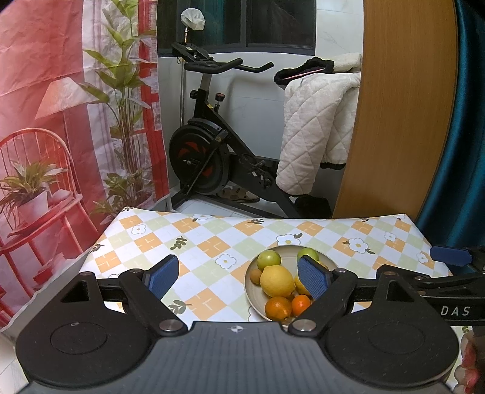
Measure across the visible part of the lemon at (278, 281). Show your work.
Actual size ≈ 6.1 cm
Edges: (259, 280), (294, 282)
Apparent size = √((294 - 259)² + (282 - 280)²) = 35 px
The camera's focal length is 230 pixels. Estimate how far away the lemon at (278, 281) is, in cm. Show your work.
Distance = focal length · actual size / apparent size = 230 · 6.1 / 35 = 40.1 cm
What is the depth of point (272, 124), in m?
1.35
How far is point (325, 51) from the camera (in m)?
0.95
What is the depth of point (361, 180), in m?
0.67
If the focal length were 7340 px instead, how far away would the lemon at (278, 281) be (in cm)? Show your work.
Distance = focal length · actual size / apparent size = 7340 · 6.1 / 35 = 1279.3 cm
